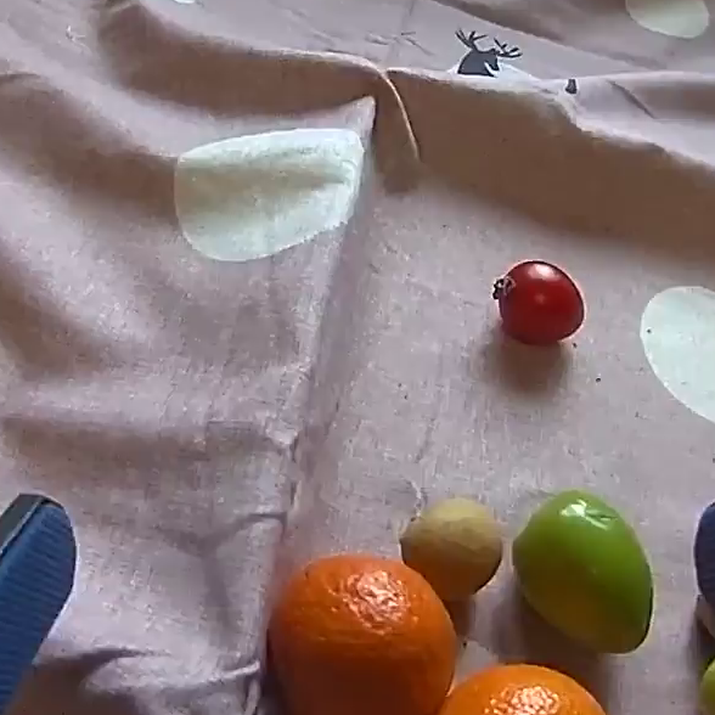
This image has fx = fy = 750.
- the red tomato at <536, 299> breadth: 3 cm
